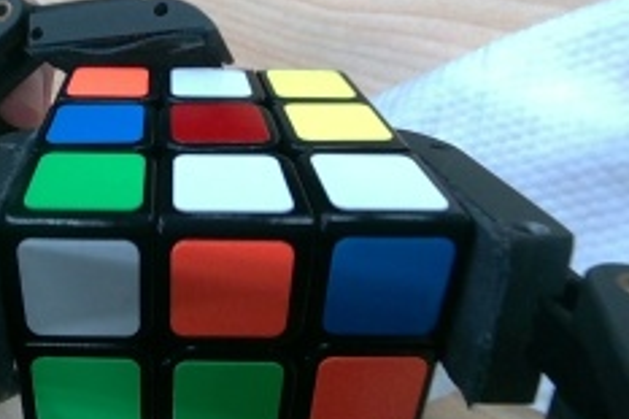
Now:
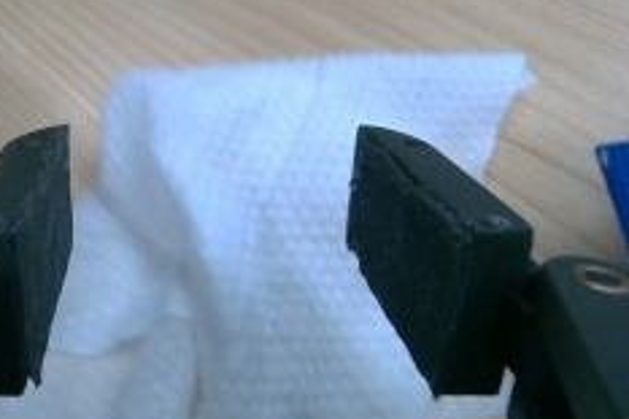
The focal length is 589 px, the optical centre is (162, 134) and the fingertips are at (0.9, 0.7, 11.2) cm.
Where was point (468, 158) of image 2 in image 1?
out of view
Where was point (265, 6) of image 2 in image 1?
[430, 7]
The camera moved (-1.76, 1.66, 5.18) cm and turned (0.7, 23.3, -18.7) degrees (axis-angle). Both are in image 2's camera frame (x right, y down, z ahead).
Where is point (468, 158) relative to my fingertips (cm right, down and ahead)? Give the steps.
In image 1: out of view, so can't triangulate
Depth ≈ 15.2 cm
Right of the camera = (x − centre x) × depth / focal length = (468 − 162) × 15.2 / 589 = 7.9 cm
Down from the camera = (y − centre y) × depth / focal length = (158 − 134) × 15.2 / 589 = 0.6 cm
From the fingertips = (right, down, depth) − fingertips = (7.9, 0.6, 15.2) − (0.9, 0.7, 11.2) = (7.0, -0.1, 4.0) cm
If I closed now, would that point be between the fingertips? no
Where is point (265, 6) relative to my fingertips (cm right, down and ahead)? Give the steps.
In image 1: (430, 7)
Lens distortion: small
With the camera's turn undone = (430, 7) rotated by (-0.7, -23.3, 18.7) degrees = (200, 73)
Parallax in y = 73 − 6 = 67 px
Pixels from centre = 73 − 134 = -61 px
Depth = (focal length × move down − pixels from centre × move ahead) / parallax = (589 × 1.66 − (-61) × 5.18) / 67 = (977.74 − (-315.98)) / 67 = 1293.72 / 67 = 19.3 cm
Right of the camera = (x − centre x) × depth / focal length = (265 − 162) × 19.3 / 589 = 3.4 cm
Down from the camera = (y − centre y) × depth / focal length = (6 − 134) × 19.3 / 589 = -4.2 cm
From the fingertips = (right, down, depth) − fingertips = (3.4, -4.2, 19.3) − (0.9, 0.7, 11.2) = (2.5, -4.9, 8.1) cm
If I closed now, would that point be between the fingertips? no
